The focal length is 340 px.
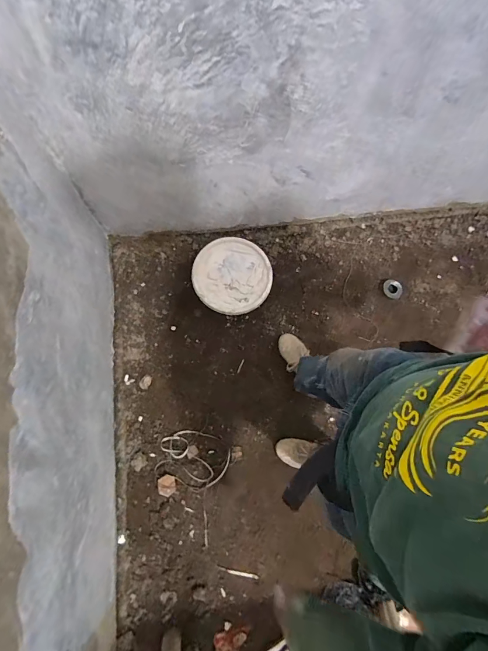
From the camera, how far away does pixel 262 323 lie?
1422 mm

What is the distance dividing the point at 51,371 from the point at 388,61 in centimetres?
110.8

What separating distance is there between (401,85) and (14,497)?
1.288m

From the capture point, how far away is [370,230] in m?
1.536

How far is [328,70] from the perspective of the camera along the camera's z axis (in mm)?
827

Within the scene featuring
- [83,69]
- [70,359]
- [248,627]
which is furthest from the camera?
[248,627]

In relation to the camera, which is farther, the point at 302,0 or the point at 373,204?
the point at 373,204

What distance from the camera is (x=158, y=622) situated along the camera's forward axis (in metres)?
1.088

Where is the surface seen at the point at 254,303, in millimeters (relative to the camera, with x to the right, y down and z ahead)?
(40, -81, 1274)

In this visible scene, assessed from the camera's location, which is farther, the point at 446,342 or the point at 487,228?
the point at 487,228

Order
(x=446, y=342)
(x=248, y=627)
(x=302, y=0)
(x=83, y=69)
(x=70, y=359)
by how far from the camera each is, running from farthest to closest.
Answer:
(x=446, y=342) > (x=248, y=627) > (x=70, y=359) > (x=83, y=69) > (x=302, y=0)

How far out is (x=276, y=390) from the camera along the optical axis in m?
1.377

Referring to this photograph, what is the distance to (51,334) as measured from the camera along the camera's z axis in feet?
2.795

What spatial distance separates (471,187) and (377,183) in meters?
0.407

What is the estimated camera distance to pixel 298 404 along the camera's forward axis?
136.8 cm

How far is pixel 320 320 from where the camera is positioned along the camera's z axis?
56.63 inches

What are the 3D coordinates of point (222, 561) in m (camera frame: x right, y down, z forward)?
(-0.073, 0.800, 1.159)

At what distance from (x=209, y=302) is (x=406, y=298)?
85.4cm

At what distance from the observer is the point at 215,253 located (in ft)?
4.260

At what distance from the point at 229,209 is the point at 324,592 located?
53.71 inches

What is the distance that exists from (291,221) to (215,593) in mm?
1390

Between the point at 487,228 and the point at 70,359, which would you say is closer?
the point at 70,359

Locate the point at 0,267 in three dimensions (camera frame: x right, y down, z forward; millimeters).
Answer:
(-478, -114, 671)
